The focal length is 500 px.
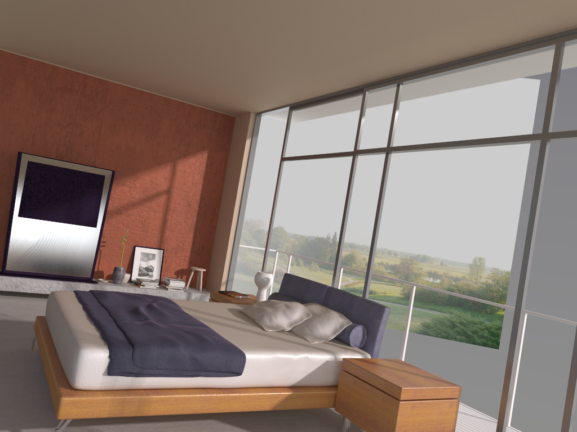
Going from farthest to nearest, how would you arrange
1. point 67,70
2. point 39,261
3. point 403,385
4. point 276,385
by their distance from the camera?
point 67,70 → point 39,261 → point 276,385 → point 403,385

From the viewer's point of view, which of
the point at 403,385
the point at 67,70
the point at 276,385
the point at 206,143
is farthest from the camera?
the point at 206,143

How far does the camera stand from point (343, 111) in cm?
683

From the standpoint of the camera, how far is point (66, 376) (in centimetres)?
300

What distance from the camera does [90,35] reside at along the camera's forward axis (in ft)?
17.8

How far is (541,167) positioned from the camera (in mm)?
3571

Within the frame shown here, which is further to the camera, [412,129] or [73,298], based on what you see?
[412,129]

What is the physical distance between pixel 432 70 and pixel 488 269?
2052 cm

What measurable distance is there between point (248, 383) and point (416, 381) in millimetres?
1136

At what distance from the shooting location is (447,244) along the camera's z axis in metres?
23.5

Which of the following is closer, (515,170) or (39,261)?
(39,261)

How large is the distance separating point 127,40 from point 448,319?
69.8 feet

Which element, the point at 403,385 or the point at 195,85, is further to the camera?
the point at 195,85

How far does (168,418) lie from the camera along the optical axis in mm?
3467

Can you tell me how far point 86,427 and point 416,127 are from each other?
75.2ft

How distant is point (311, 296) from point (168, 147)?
155 inches

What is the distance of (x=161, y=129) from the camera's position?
7.67 meters

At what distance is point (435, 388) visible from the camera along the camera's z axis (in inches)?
130

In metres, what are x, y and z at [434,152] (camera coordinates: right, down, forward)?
(6.96, -3.03, 23.87)

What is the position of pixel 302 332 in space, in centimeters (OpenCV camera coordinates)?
(11, 97, 416)

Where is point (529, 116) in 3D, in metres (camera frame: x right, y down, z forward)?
(11.25, -4.66, 23.29)

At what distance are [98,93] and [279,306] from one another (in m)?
4.59

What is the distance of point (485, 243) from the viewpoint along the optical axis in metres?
23.3
